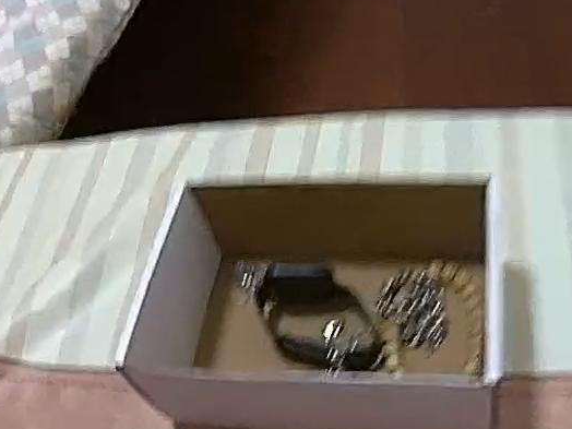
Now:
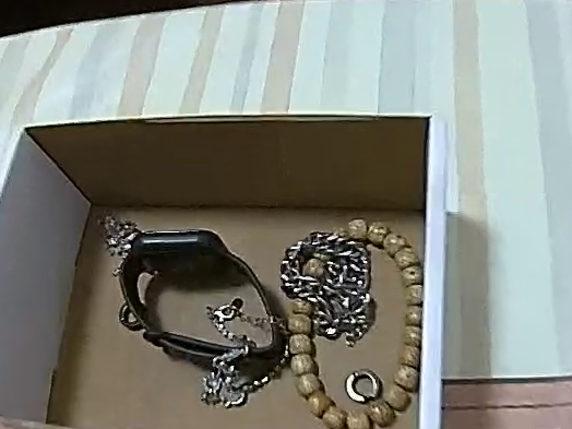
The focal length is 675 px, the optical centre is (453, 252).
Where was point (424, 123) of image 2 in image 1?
[482, 188]
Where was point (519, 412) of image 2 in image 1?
[555, 396]
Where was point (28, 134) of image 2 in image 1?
[190, 190]
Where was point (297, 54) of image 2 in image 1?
[382, 147]
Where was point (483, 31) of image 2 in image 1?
[521, 131]
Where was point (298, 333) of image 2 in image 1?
[390, 342]
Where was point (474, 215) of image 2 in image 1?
[518, 264]
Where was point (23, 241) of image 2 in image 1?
[179, 265]
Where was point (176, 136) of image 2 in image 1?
[304, 194]
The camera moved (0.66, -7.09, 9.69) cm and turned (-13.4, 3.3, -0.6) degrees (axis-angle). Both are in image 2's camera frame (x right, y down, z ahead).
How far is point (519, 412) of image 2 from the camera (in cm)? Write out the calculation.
Match in image 1: (555, 396)
Lens distortion: small
Without the rotation = (555, 396) rotated by (13.4, -3.3, 0.6) degrees = (513, 236)
Disparity in y = 236 - 412 = -176 px
Pixels from centre = 236 - 252 = -16 px
Depth = (focal length · move down - pixels from centre · move ahead) / disparity = (675 · (-7.09) - (-16) · 9.69) / (-176) = (-4785.75 - (-155.04)) / (-176) = -4630.71 / (-176) = 26.3 cm
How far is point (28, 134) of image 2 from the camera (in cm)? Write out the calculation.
Match in image 1: (190, 190)
Lens distortion: too large to triangulate
Depth ≈ 23.8 cm
